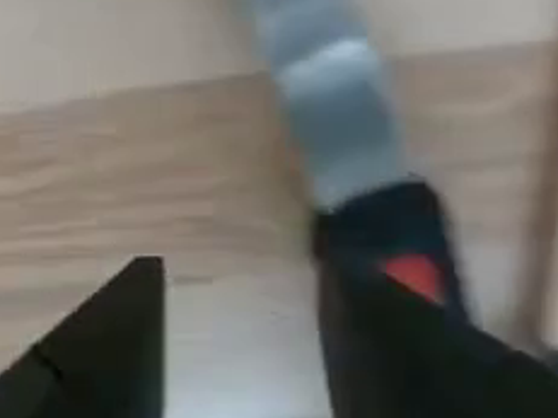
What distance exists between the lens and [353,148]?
14.2 centimetres

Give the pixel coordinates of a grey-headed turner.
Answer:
(300, 51)

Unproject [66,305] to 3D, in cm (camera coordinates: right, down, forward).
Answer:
(-4.8, 2.2, 17.4)

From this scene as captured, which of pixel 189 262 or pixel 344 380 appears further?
pixel 189 262

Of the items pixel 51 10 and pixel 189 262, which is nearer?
pixel 51 10

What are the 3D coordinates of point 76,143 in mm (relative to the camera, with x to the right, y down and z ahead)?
(-42, -13, 156)

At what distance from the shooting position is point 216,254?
17.5 cm

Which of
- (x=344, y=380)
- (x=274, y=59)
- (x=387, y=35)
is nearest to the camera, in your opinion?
(x=344, y=380)

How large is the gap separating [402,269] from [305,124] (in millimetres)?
32

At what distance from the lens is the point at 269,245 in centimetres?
17.6

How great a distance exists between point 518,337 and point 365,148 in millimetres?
82

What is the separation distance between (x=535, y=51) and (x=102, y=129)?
90mm

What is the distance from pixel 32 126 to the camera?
0.501 feet

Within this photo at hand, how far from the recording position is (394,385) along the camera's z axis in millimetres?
82

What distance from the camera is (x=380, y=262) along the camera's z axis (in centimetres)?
14.6

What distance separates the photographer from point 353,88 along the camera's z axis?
0.455 feet

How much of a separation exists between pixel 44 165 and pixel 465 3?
9.0 centimetres

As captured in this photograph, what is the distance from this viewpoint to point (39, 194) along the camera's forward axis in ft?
0.525
